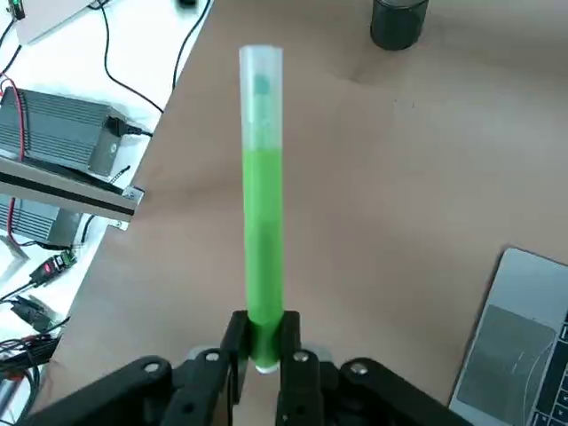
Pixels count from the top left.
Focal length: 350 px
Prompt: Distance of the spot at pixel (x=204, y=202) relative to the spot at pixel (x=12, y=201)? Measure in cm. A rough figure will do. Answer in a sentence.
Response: I get 34 cm.

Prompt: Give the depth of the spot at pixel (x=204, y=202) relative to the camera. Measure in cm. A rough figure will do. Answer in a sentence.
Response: The spot at pixel (x=204, y=202) sits about 58 cm away.

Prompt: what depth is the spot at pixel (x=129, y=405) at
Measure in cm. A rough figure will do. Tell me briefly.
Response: 9 cm, roughly.

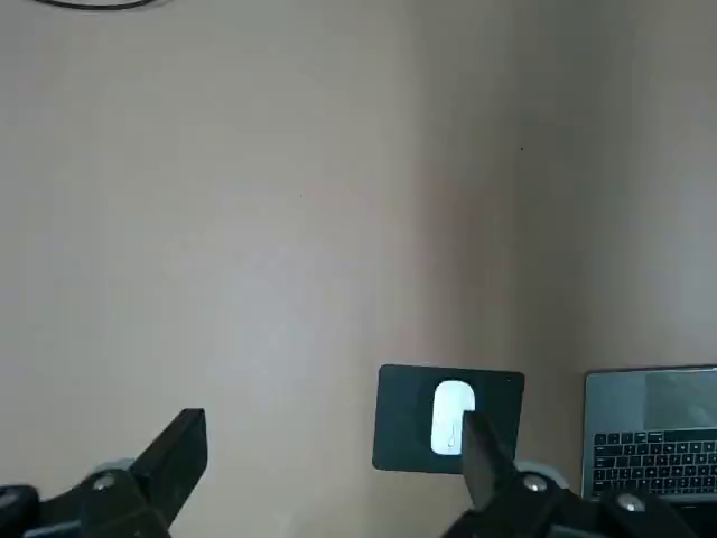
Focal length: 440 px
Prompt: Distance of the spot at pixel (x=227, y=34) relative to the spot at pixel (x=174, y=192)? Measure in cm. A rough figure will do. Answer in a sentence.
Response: I get 21 cm.

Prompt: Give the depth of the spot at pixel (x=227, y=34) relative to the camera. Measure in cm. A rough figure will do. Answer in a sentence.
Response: The spot at pixel (x=227, y=34) sits about 55 cm away.

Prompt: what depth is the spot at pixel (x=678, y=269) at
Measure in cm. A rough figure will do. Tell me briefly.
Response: 59 cm, roughly.

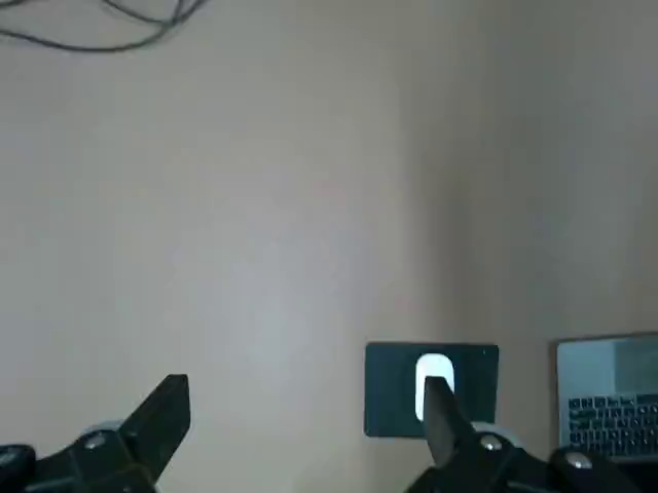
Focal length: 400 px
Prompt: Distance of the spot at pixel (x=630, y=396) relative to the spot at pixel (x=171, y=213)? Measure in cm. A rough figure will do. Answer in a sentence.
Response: I get 77 cm.

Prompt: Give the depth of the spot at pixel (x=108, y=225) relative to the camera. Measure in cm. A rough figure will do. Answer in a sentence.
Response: The spot at pixel (x=108, y=225) sits about 63 cm away.

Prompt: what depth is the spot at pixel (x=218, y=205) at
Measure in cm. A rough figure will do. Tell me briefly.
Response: 62 cm, roughly.

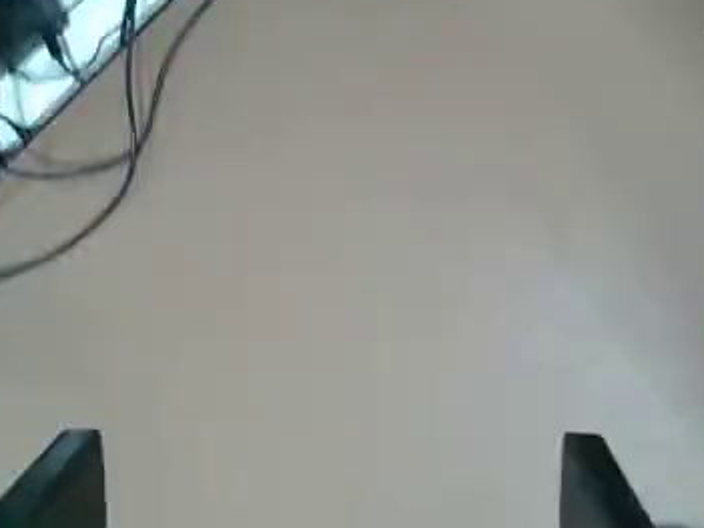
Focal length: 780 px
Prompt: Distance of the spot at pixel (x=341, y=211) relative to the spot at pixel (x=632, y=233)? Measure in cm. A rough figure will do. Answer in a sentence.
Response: I get 23 cm.

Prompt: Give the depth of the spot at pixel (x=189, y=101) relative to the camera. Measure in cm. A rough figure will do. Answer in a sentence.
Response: The spot at pixel (x=189, y=101) sits about 68 cm away.

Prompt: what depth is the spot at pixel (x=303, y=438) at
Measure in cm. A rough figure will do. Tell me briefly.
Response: 71 cm, roughly.

